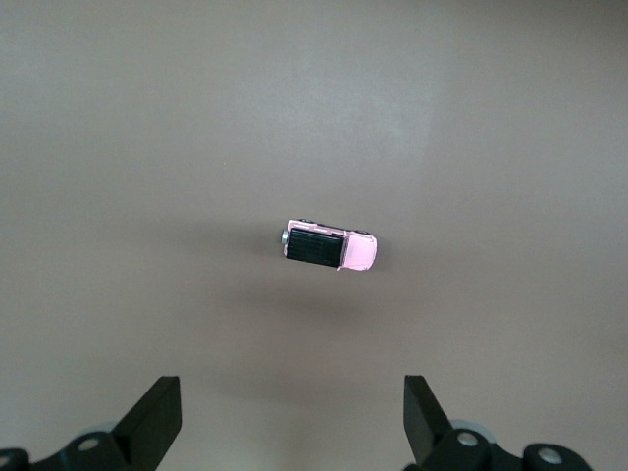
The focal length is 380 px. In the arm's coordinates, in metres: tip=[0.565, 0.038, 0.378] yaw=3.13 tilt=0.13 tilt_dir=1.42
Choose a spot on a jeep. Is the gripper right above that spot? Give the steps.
Jeep: at (329, 247)
Where the gripper would land: (313, 230)
Offset right in the picture ~ 0.019 m
Offset up in the picture ~ -0.022 m
Picture right, in the arm's axes = (cos(yaw), sin(yaw)) = (cos(3.13), sin(3.13)) = (-1.000, 0.012)
Picture up, in the arm's axes = (-sin(yaw), cos(yaw)) = (-0.012, -1.000)
Move = offset right * picture right + offset up * picture up = 0.019 * (-1.000, 0.012) + (-0.022) * (-0.012, -1.000) = (-0.019, 0.022) m
Goal = tip + move = (0.565, 0.038) + (-0.019, 0.022) = (0.546, 0.060) m
Distance to move = sqrt((-0.019)**2 + 0.022**2) = 0.029 m
Lined up (within 0.02 m)? 0.029 >= 0.02, so no
